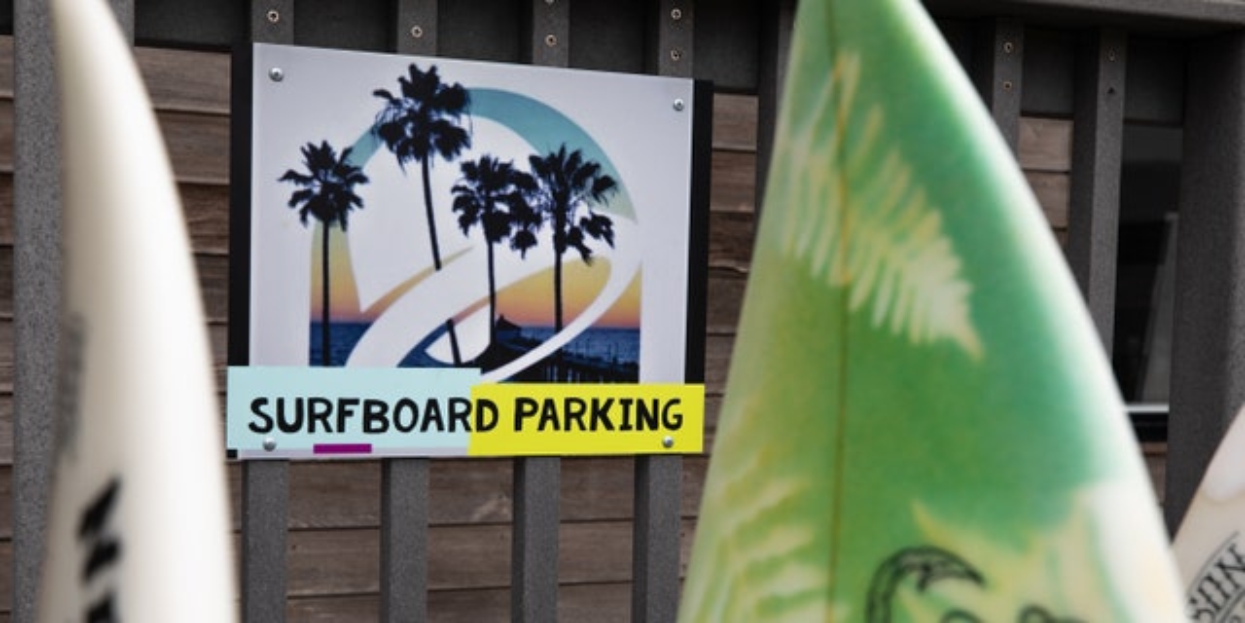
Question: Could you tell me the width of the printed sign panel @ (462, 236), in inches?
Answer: approx. 23.3 inches

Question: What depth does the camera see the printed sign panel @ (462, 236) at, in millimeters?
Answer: approx. 2684 millimeters

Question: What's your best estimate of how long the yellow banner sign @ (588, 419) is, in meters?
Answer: approx. 0.284 meters

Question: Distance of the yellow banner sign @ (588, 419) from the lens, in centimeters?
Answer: approx. 274.6 centimeters

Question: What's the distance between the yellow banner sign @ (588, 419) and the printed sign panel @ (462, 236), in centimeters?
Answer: approx. 28.9 centimeters

